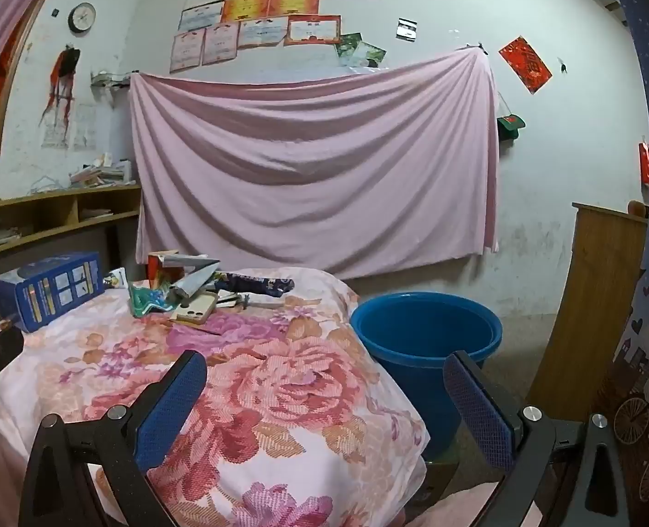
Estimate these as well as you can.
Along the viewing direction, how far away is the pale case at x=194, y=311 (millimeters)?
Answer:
334 mm
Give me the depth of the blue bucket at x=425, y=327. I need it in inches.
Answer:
21.9 in
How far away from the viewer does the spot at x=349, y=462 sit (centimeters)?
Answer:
14.9 cm
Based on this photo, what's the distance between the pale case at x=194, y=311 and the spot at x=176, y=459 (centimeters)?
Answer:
23.5 cm
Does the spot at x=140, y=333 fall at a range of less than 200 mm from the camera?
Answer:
no
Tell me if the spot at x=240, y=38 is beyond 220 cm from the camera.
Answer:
no
